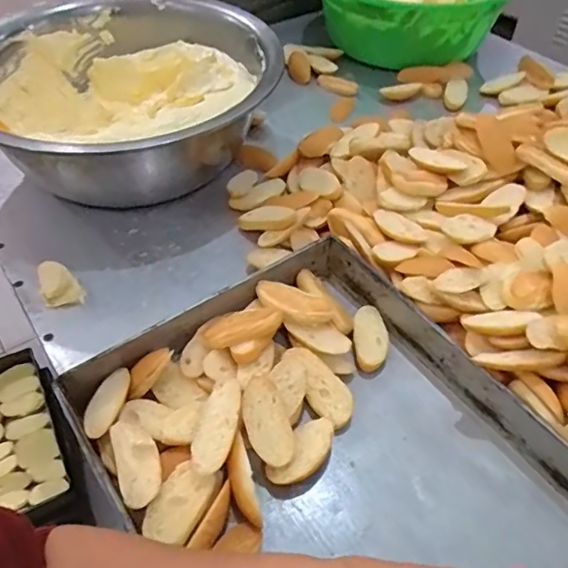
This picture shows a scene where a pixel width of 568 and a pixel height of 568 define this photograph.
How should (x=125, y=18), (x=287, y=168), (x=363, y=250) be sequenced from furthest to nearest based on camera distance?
(x=125, y=18) > (x=287, y=168) > (x=363, y=250)

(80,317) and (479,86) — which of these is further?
(479,86)

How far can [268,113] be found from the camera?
0.98 meters

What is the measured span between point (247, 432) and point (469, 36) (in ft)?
2.93

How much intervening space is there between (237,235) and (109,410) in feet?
1.03

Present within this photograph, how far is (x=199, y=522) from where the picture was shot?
0.44 m

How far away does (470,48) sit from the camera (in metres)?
1.06

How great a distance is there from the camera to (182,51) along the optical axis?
33.75 inches

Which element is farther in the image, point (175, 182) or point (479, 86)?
point (479, 86)

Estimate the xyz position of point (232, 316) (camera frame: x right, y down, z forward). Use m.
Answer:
(-0.058, 0.037, 0.576)

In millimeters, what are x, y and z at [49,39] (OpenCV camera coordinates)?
(-386, -401, 864)

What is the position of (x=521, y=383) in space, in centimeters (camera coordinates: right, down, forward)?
(23.5, 10.0, 52.2)

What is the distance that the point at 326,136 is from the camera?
2.691ft

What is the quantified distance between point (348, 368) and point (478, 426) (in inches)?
5.75

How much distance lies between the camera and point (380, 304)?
61.3 cm

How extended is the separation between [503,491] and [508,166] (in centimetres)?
45.2

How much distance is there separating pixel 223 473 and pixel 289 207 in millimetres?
390

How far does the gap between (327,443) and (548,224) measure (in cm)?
42.1

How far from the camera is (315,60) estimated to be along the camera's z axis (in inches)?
42.70

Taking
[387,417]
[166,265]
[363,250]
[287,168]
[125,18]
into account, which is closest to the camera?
[387,417]

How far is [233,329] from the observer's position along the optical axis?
1.841 ft

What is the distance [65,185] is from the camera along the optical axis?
738 millimetres

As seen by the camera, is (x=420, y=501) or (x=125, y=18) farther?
(x=125, y=18)
